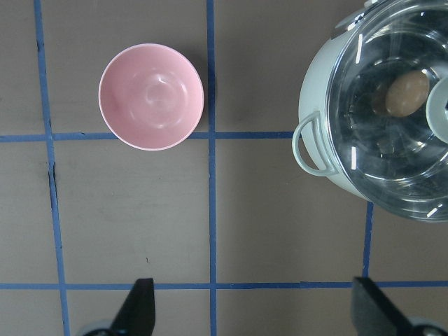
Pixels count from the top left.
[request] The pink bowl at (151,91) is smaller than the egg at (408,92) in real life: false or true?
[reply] false
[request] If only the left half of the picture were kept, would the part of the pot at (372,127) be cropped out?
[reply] yes
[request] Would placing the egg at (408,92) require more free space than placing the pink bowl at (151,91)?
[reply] no
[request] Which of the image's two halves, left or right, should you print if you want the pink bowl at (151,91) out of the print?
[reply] right
